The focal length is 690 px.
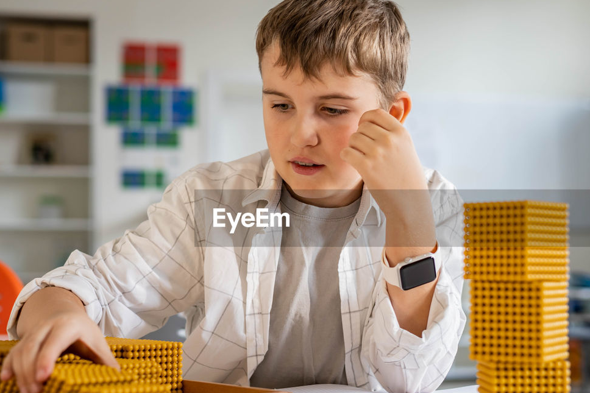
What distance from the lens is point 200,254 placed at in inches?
48.6

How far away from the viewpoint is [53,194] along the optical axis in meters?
4.83

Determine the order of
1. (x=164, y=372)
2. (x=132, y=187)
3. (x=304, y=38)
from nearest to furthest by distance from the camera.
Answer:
(x=164, y=372) → (x=304, y=38) → (x=132, y=187)

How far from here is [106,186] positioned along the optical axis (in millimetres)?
4756

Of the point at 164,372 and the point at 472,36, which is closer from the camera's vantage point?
the point at 164,372

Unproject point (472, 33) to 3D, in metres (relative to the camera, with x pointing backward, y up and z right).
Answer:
(-5.31, 1.26, 1.37)

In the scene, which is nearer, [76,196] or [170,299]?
[170,299]

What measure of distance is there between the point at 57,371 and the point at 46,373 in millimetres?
11

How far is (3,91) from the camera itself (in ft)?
15.4

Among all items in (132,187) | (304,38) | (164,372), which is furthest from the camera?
(132,187)

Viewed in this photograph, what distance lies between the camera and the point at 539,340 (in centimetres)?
66

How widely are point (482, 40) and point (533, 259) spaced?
499 centimetres

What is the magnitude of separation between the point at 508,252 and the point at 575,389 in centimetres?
444

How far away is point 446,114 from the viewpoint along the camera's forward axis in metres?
5.14

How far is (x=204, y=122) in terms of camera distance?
4.90m

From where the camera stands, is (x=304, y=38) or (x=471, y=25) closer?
(x=304, y=38)

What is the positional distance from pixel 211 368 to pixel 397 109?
1.87 feet

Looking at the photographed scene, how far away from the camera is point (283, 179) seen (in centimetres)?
125

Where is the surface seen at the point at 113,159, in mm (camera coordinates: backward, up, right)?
(-4772, 255, -1252)

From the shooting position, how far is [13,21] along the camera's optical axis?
193 inches

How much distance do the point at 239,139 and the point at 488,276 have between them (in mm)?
4359

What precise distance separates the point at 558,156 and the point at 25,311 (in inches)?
199

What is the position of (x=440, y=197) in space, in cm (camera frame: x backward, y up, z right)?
(-127, 0, 27)
